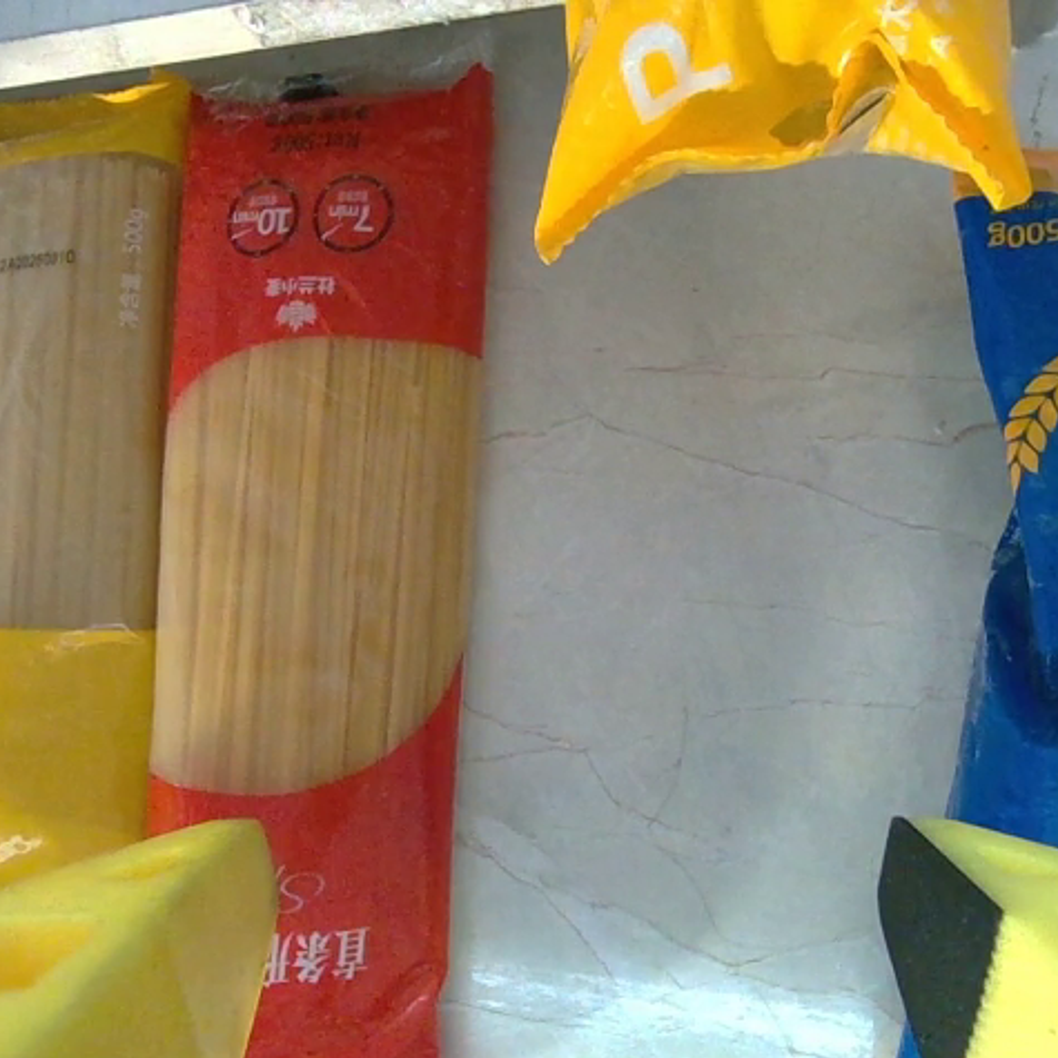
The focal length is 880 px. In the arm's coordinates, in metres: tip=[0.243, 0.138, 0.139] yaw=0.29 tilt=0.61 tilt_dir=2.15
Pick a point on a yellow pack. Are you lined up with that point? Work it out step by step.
Yellow pack: at (680, 83)
Spot straight below the gripper: (680, 737)
Gap right in the picture ≈ 0.012 m
Gap up in the picture ≈ 0.104 m
Picture right, in the arm's axes = (cos(yaw), sin(yaw)) = (cos(0.29), sin(0.29)) = (0.958, 0.286)
Picture up, in the arm's axes = (-sin(yaw), cos(yaw)) = (-0.286, 0.958)
Move = gap right × picture right + gap up × picture up = 0.012 × (0.958, 0.286) + 0.104 × (-0.286, 0.958) = (-0.018, 0.103) m
Goal = tip + move = (0.243, 0.138) + (-0.018, 0.103) = (0.225, 0.241) m
Distance to move = √((-0.018)² + 0.103²) = 0.105 m
Lined up (within 0.02 m)? 0.105 ≥ 0.02, so no
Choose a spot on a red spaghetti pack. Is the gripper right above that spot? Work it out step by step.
Red spaghetti pack: at (330, 306)
Spot straight below the gripper: (680, 737)
Gap right in the picture ≈ -0.080 m
Gap up in the picture ≈ 0.107 m
Picture right, in the arm's axes = (cos(yaw), sin(yaw)) = (cos(0.29), sin(0.29)) = (0.958, 0.286)
Picture up, in the arm's axes = (-sin(yaw), cos(yaw)) = (-0.286, 0.958)
Move = gap right × picture right + gap up × picture up = -0.080 × (0.958, 0.286) + 0.107 × (-0.286, 0.958) = (-0.107, 0.080) m
Goal = tip + move = (0.243, 0.138) + (-0.107, 0.080) = (0.136, 0.218) m
Distance to move = √((-0.107)² + 0.080²) = 0.134 m
Lined up (within 0.02 m)? 0.134 ≥ 0.02, so no
